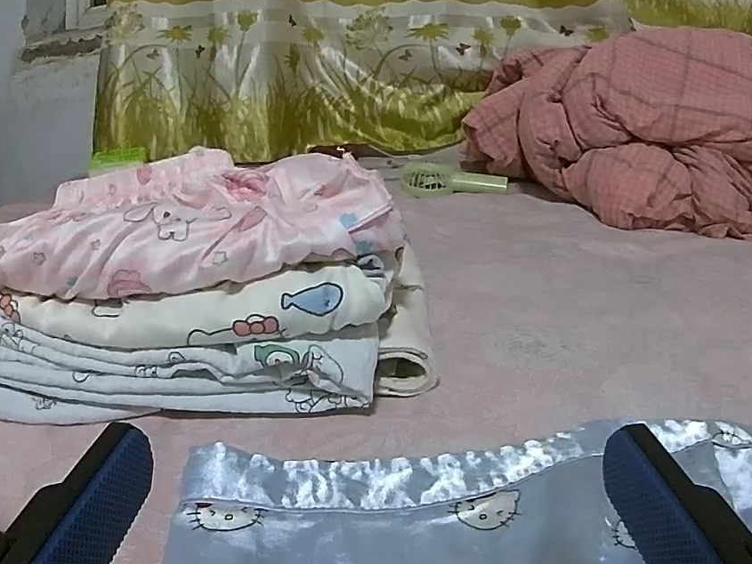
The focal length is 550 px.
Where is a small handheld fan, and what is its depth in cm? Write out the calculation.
Pixel: (420, 177)
Edges: (401, 178), (505, 178)
Span in pixels = 505 - 401 = 104 px
Actual span ≈ 16.2 cm
Distance from the camera = focal length · actual span / span in pixels = 550 · 16.2 / 104 = 85.7 cm
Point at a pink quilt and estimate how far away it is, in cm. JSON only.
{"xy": [712, 132], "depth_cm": 64.9}
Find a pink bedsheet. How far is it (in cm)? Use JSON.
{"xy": [563, 317], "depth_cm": 41.1}
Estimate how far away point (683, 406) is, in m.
0.29
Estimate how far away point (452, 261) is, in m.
0.53
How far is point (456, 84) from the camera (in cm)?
100.6
